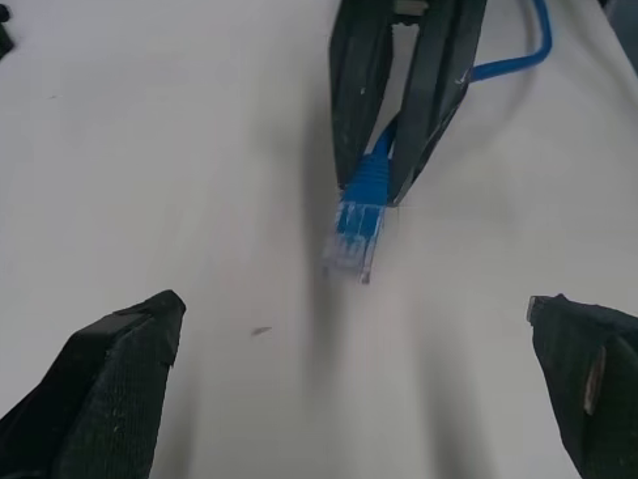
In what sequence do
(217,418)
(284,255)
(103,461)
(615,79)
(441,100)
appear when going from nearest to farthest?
1. (103,461)
2. (441,100)
3. (217,418)
4. (284,255)
5. (615,79)

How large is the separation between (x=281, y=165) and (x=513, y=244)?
3.86 inches

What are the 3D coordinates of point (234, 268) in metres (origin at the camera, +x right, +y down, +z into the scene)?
(-0.031, 0.011, 0.189)

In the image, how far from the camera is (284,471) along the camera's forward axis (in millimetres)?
144

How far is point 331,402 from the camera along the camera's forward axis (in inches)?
6.17

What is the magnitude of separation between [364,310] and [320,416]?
0.039 m

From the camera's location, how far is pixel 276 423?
15.3cm

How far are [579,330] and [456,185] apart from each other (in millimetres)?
132

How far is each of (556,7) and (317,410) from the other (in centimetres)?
25.5

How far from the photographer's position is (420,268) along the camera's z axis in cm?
18.5

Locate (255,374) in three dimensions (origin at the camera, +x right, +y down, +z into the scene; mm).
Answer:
(-20, 44, 163)

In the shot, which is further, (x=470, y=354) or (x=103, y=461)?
(x=470, y=354)

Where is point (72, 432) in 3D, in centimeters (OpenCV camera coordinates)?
(-2.9, 2.3, 5.9)

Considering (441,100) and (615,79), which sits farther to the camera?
(615,79)

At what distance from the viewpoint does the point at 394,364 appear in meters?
0.164

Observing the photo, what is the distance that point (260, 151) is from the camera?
227mm

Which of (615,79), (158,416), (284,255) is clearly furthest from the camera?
(615,79)

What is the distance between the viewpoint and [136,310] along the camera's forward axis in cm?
9.1

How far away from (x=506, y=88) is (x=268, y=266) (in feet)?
0.473

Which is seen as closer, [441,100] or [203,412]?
[441,100]

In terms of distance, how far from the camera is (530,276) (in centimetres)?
18.2

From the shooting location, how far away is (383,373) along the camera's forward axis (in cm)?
16.2

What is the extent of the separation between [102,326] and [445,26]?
4.20 inches
